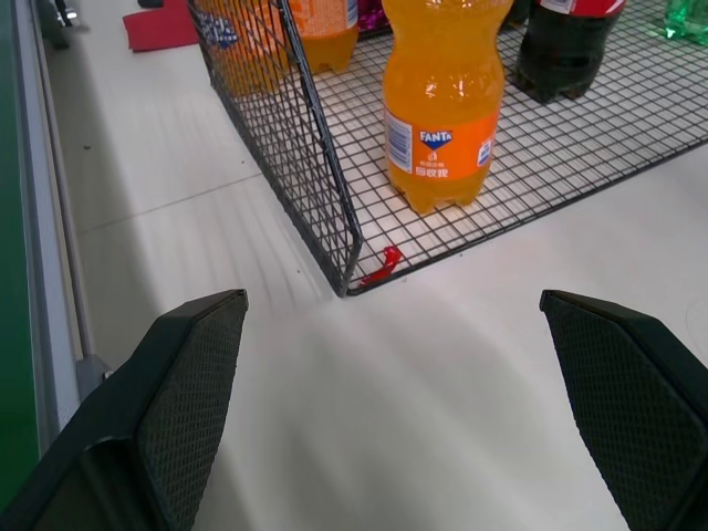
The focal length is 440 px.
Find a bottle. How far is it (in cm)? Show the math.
Location: (443, 105)
Opposite edges: (384, 107), (500, 107)
Size in the image = 500 - 384 = 116 px
Actual size ≈ 5.9 cm
Distance = focal length * actual size / size in the image = 440 * 5.9 / 116 = 22.4 cm
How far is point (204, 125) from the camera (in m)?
0.333
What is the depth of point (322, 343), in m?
0.219
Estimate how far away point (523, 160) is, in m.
0.299
